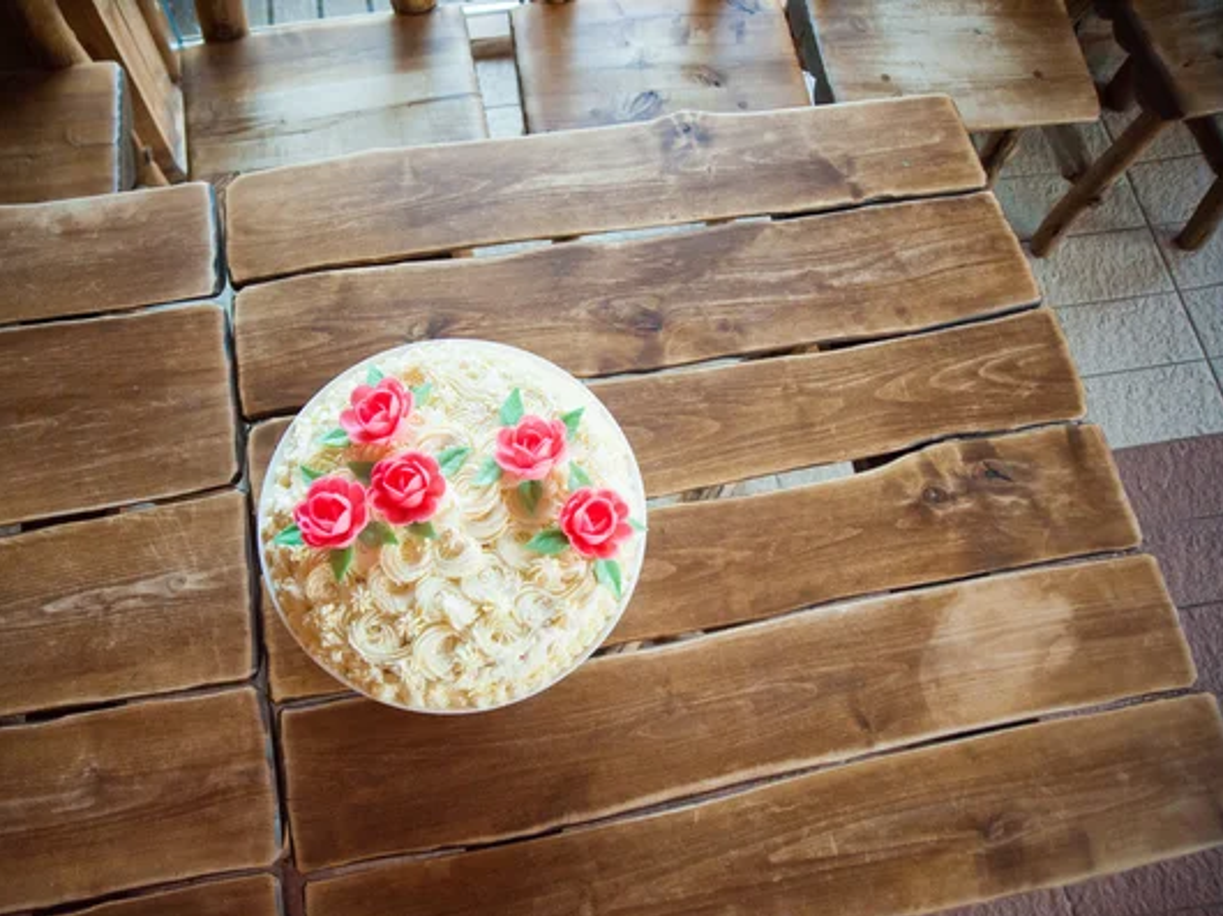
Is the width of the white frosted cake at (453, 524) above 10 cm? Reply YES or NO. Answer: YES
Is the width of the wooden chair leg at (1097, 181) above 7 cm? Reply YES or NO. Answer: NO
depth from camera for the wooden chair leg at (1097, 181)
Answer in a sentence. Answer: The estimated depth of the wooden chair leg at (1097, 181) from the camera is 182.9 cm.
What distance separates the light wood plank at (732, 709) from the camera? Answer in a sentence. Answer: From where the picture was taken, the light wood plank at (732, 709) is about 113.1 cm away.
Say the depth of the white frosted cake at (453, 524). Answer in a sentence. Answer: Along the camera's viewing axis, the white frosted cake at (453, 524) is 100.9 cm out.
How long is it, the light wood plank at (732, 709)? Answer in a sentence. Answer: Along its longest axis, the light wood plank at (732, 709) measures 83.2 cm.
